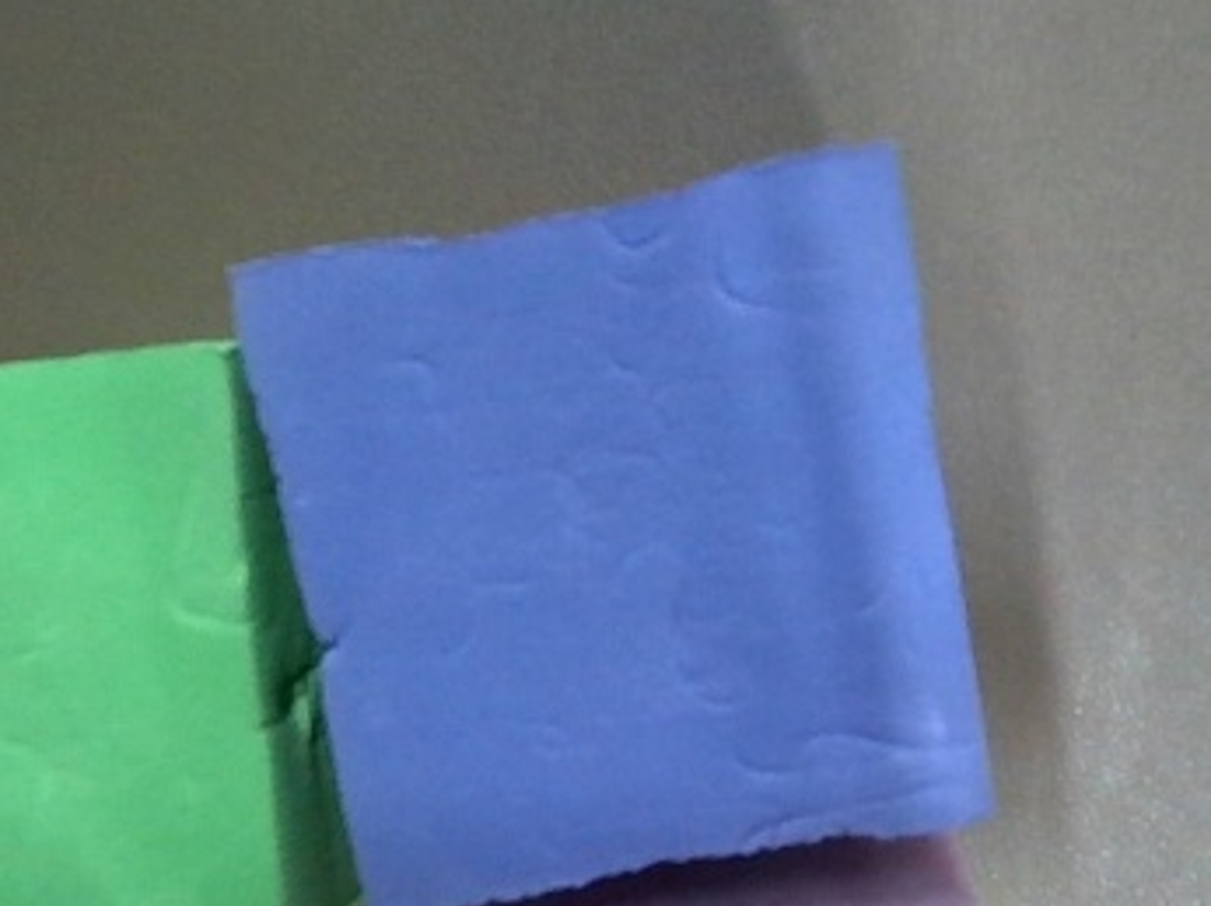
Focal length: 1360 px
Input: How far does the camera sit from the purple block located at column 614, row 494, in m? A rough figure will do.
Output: 0.12 m
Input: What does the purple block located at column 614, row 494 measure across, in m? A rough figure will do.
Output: 0.06 m
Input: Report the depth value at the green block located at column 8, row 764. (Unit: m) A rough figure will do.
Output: 0.11 m
